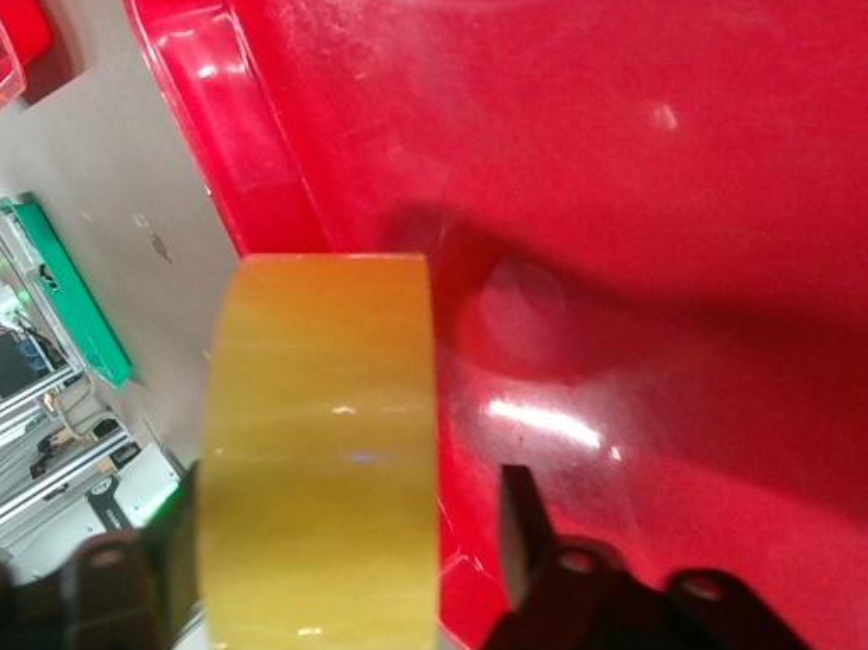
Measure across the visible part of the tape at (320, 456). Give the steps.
Actual span ≈ 4.6 cm
Edge pixels: (201, 455), (434, 455)
Apparent span = 434 − 201 = 233 px
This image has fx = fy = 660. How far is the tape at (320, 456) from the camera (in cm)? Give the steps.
Distance = focal length × actual span / apparent span = 660 × 4.6 / 233 = 13.0 cm
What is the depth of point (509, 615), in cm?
9.3
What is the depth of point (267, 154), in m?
0.250
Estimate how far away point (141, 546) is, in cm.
11.8
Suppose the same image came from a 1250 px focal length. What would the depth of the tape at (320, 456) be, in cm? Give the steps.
Distance = focal length × actual span / apparent span = 1250 × 4.6 / 233 = 24.7 cm
